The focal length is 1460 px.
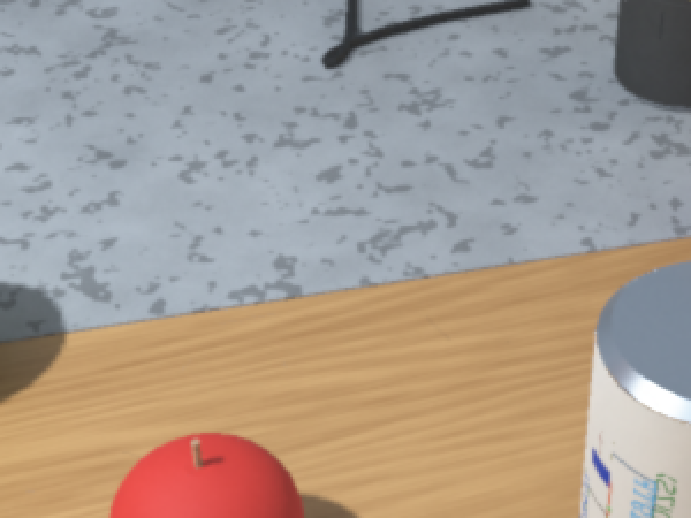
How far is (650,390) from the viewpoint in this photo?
396 mm

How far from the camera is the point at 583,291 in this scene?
1.977ft

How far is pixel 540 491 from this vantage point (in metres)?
0.515

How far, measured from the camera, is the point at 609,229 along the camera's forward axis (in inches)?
24.95

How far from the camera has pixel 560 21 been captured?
0.783m

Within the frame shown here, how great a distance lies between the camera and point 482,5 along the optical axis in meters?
0.786
